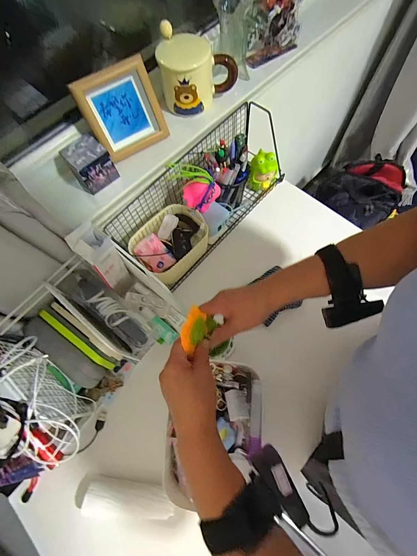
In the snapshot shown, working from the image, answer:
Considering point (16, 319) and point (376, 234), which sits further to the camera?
point (16, 319)

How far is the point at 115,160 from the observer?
471mm

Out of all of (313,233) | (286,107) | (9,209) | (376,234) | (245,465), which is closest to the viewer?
(9,209)

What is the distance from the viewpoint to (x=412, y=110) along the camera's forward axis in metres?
0.979

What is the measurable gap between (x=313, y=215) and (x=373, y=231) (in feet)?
1.081

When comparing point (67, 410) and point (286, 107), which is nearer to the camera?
point (67, 410)

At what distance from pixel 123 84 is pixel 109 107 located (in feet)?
0.134

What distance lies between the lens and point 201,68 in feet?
1.495

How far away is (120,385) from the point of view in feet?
1.694

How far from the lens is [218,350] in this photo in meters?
0.404

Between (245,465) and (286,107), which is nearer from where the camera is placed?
(245,465)

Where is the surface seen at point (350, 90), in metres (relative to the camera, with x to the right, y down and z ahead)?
(0.578, -0.765, 1.140)

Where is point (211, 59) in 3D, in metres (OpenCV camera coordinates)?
(0.006, -0.366, 0.468)

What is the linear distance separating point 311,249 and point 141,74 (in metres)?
0.461

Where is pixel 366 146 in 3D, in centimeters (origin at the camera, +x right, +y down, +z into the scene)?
(77.6, -64.5, 137.4)

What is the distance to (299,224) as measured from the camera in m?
0.656

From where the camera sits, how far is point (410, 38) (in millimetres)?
925

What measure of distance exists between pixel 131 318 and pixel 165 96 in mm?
404

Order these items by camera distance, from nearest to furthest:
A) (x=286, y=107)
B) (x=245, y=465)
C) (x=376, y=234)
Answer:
(x=376, y=234) → (x=245, y=465) → (x=286, y=107)

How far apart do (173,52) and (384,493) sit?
601 mm

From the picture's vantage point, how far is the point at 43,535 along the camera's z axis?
0.453 metres

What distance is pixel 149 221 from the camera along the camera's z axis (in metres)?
0.560

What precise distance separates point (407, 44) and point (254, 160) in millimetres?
842
